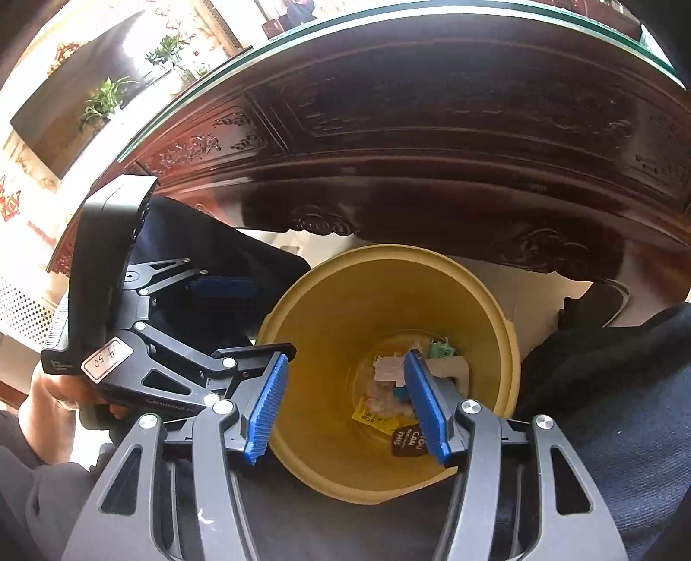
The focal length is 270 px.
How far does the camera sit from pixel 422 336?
467 mm

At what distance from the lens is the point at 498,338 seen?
0.22 meters

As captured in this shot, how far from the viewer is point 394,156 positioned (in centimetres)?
22.3

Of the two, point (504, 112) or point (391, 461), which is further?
point (391, 461)

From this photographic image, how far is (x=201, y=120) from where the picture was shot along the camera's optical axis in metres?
0.25

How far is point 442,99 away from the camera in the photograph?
0.496 feet

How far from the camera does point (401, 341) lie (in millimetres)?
476

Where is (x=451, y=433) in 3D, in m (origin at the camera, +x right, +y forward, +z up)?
(0.034, 0.070, -0.045)

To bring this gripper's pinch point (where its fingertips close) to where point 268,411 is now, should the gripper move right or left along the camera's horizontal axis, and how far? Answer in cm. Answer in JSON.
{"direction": "left", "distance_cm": 3.0}

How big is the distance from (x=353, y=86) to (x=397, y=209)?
140 mm

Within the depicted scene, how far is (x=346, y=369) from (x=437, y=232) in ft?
0.99

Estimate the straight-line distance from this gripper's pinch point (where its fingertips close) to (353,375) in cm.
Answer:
36.9

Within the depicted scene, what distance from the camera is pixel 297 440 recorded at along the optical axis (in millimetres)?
274

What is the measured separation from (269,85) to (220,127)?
11.8cm

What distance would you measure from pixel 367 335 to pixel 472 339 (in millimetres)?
192

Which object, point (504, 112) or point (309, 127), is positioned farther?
point (309, 127)

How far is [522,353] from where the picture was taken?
1.351 feet

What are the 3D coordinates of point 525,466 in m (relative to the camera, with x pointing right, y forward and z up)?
(0.058, 0.056, -0.057)

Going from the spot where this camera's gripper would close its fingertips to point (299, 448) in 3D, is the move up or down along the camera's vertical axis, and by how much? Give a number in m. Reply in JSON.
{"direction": "down", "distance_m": 0.144}

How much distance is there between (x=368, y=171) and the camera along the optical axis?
0.25 meters

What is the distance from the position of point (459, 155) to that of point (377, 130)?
76 mm

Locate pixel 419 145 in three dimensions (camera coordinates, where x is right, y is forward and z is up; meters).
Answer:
(0.067, 0.203, 0.127)

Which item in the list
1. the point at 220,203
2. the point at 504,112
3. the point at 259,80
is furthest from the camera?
the point at 220,203

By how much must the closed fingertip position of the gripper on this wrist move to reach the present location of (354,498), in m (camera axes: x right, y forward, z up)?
(0.009, 0.067, -0.163)

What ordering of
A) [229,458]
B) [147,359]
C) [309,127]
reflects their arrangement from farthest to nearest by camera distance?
[309,127] → [147,359] → [229,458]

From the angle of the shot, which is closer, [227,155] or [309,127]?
[309,127]

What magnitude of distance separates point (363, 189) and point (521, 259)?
188 millimetres
